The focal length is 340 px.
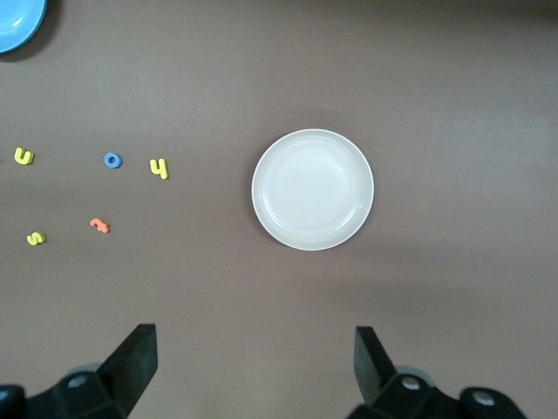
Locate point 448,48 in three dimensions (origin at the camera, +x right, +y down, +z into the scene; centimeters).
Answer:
(26.9, -26.1, 53.7)

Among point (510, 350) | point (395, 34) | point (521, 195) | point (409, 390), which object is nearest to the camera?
point (409, 390)

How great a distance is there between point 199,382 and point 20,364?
0.332m

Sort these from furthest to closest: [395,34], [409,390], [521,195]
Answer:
[521,195], [395,34], [409,390]

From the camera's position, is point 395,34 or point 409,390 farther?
point 395,34

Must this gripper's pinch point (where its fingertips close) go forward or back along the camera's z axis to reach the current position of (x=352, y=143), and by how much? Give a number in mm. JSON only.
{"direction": "forward", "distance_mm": 372}

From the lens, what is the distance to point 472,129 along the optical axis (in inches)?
21.95

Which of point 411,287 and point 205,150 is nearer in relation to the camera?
point 205,150

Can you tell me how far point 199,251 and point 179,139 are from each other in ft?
0.637

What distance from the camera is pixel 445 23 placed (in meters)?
0.531

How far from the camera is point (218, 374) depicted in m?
0.626

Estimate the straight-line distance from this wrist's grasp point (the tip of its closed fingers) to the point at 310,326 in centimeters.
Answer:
47.6

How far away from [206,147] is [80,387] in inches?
19.22

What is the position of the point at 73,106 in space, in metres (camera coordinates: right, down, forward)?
(-0.340, -0.170, 0.548)

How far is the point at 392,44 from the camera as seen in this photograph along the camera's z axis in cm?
53.6

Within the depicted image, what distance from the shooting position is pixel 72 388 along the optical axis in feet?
0.333

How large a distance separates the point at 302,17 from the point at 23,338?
29.19 inches

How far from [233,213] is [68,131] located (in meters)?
0.304

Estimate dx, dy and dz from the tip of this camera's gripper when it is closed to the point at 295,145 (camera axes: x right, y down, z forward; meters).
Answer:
(0.034, -0.166, 0.387)

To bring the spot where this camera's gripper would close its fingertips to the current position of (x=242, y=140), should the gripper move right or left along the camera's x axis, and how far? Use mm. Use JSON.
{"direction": "left", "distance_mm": 53}

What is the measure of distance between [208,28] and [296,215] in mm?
330

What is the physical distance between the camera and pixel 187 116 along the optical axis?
21.71 inches

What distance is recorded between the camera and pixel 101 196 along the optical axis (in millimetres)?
572

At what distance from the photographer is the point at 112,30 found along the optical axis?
1.736ft

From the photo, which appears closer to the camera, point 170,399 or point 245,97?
point 245,97

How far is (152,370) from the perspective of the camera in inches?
5.67

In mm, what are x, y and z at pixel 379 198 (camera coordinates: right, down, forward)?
(168, -21, 575)
